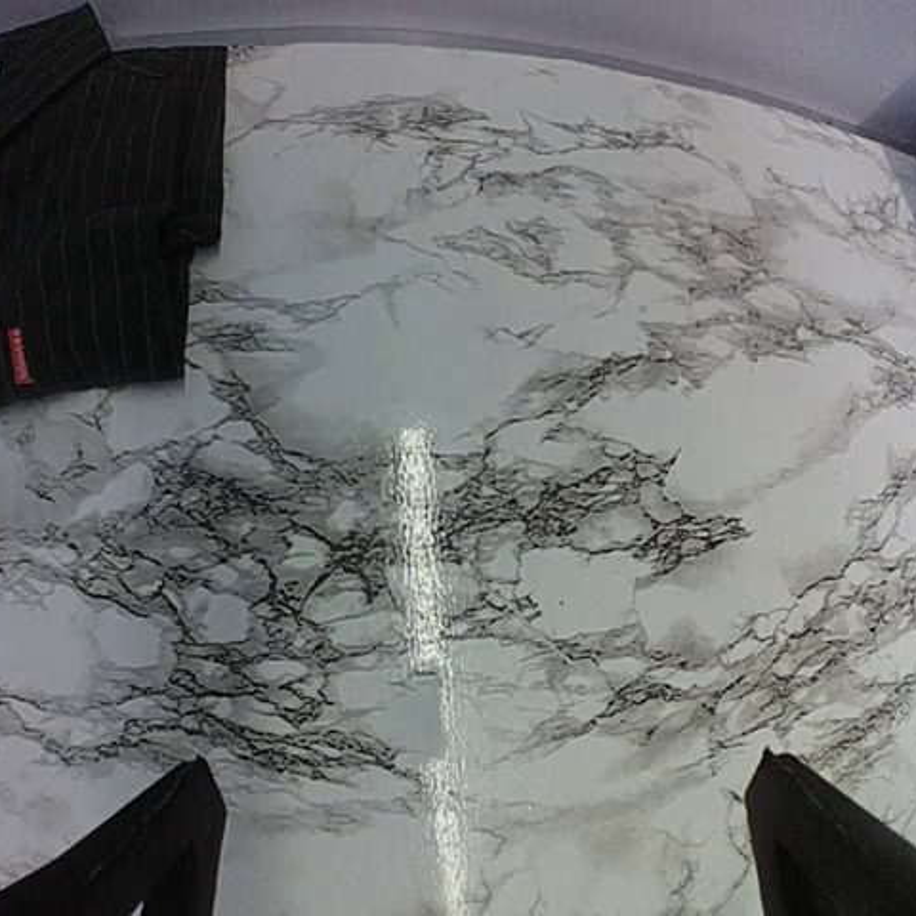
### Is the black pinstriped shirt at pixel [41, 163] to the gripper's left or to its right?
left

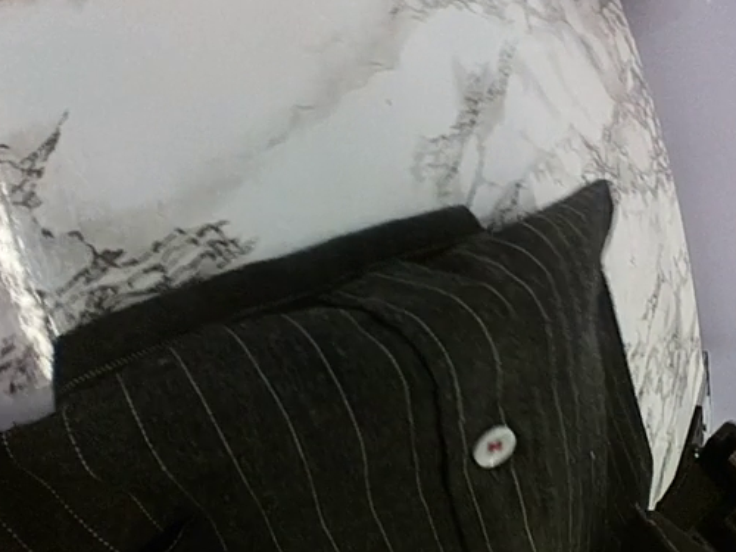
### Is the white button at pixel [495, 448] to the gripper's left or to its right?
right

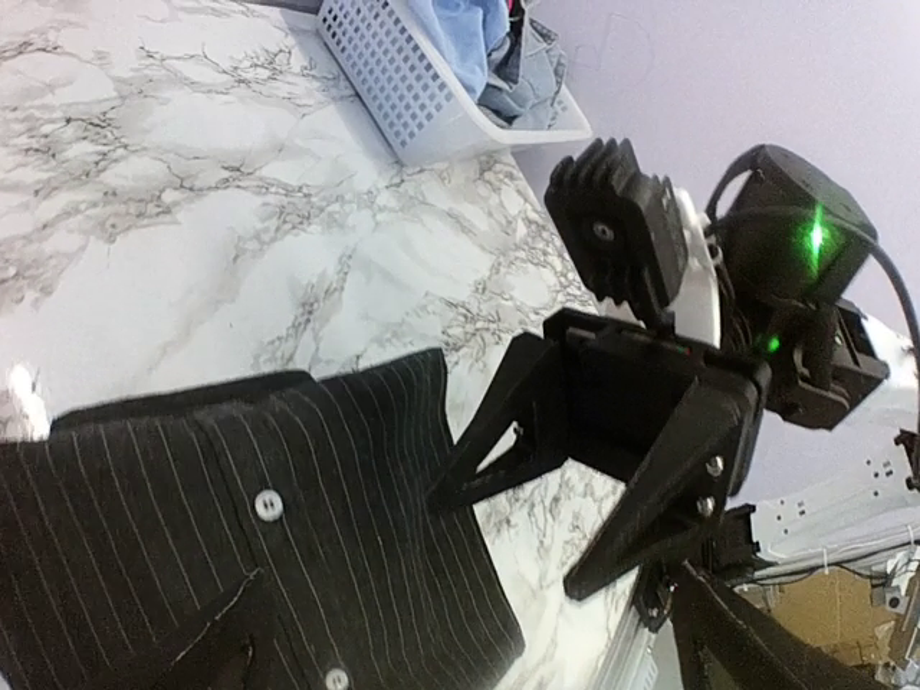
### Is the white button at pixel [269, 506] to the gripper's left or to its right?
left

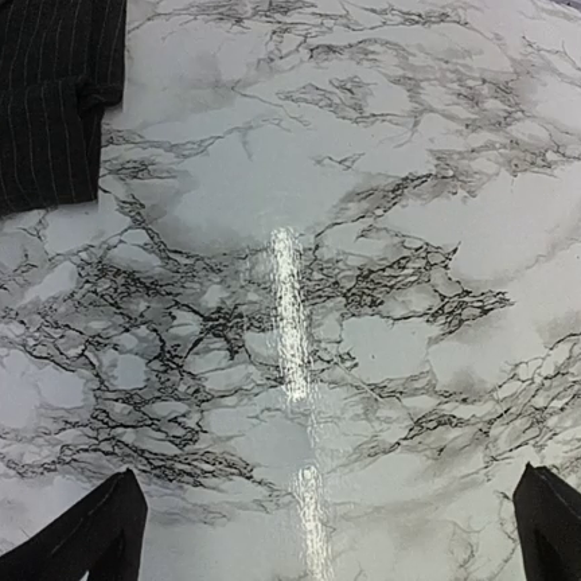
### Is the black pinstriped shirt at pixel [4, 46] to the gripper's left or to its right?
left

